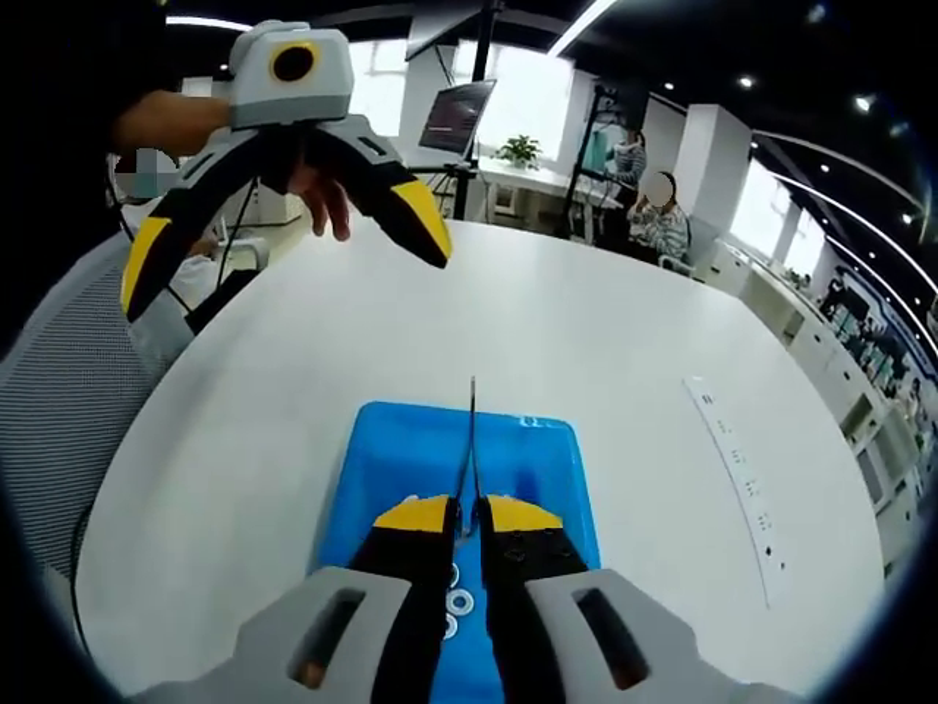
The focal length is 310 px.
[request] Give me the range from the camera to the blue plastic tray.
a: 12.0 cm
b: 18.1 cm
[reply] b
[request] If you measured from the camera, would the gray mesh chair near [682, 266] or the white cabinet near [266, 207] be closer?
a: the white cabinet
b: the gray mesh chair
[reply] b
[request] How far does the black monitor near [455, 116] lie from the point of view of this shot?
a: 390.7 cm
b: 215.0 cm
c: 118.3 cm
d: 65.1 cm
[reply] d
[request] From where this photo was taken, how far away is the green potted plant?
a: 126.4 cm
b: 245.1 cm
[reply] b
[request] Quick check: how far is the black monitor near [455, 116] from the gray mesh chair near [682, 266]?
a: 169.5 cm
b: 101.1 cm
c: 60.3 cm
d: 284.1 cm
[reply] a
